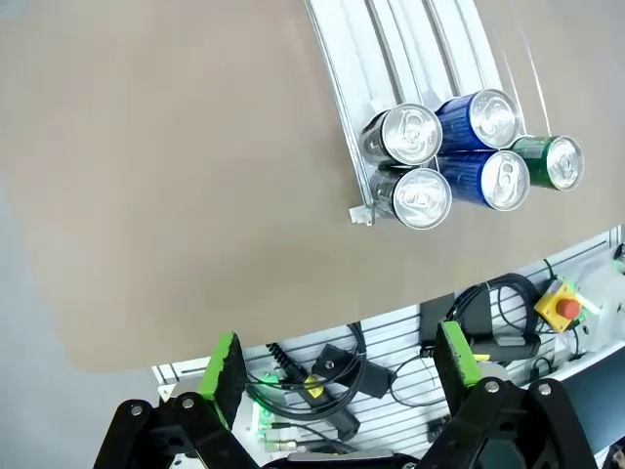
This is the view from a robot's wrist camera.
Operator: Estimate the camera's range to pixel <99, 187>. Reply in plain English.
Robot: Pixel <99, 187> appears at a camera distance of 15.4 inches.
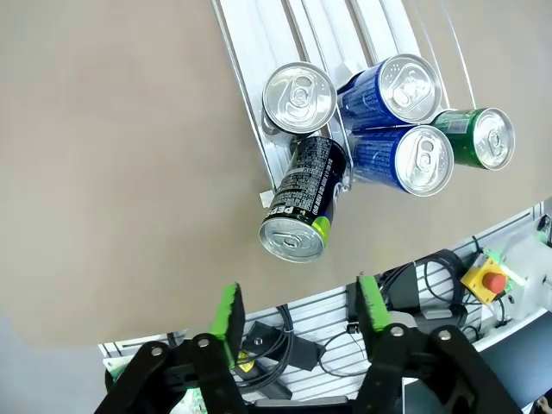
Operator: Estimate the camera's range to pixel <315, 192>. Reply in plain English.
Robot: Pixel <315, 192> appears at a camera distance of 9.3 inches.
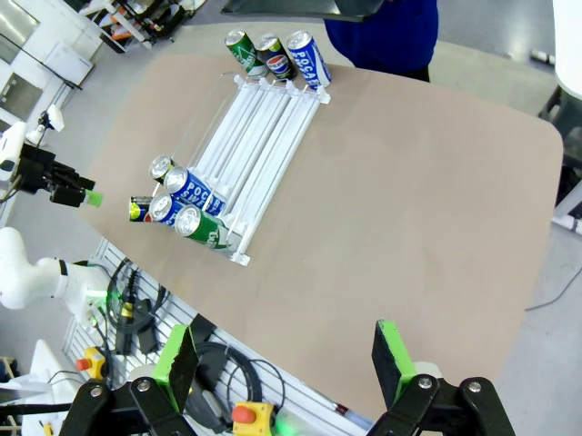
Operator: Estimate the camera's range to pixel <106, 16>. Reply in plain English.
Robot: Pixel <106, 16> appears at a camera distance of 100.8 inches.
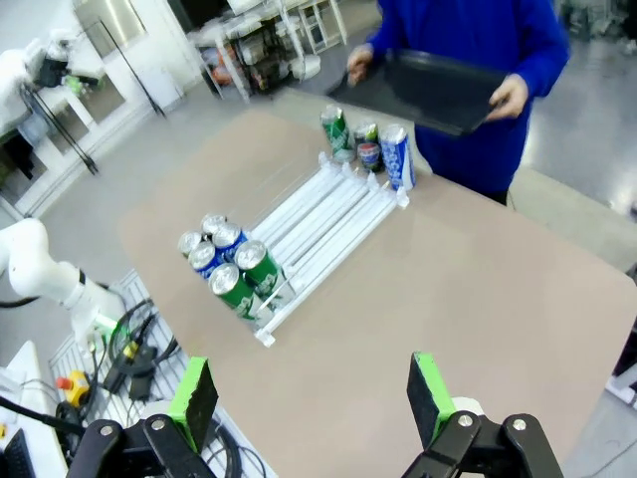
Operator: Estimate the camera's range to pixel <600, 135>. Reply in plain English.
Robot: Pixel <600, 135> appears at a camera distance of 66.3 inches.
